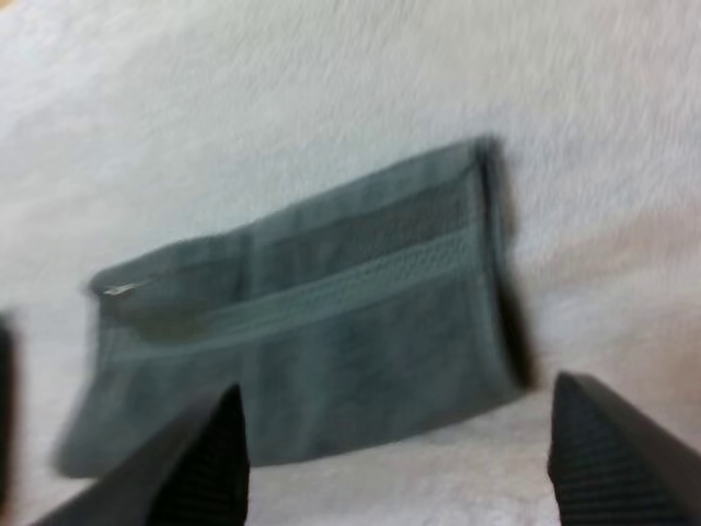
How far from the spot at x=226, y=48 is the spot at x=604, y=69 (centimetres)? 27.1 centimetres
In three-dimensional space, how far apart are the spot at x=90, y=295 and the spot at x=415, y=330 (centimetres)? 27.3 centimetres
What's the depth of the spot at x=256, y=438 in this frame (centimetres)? 36.7 centimetres
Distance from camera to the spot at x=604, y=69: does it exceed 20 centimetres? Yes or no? Yes
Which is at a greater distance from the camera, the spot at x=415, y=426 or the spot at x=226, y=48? The spot at x=226, y=48
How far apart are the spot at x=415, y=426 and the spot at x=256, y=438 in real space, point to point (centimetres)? 9.8 centimetres
